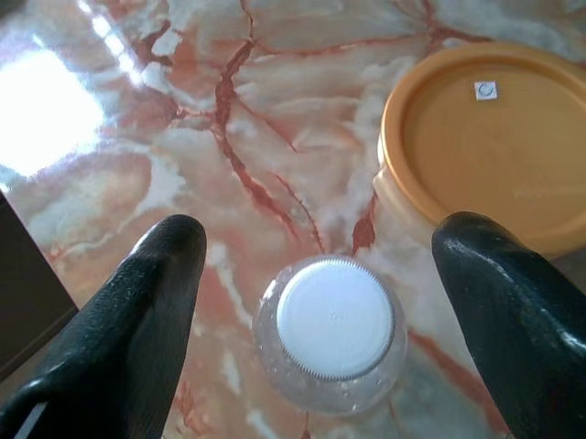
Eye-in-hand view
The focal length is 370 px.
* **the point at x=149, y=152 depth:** 27.6 centimeters
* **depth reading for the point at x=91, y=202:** 26.5 centimeters
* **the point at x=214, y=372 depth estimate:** 21.4 centimeters
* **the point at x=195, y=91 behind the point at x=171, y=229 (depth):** 20.2 centimeters
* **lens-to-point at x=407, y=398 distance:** 20.1 centimeters
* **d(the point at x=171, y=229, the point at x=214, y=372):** 15.0 centimeters
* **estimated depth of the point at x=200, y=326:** 22.5 centimeters
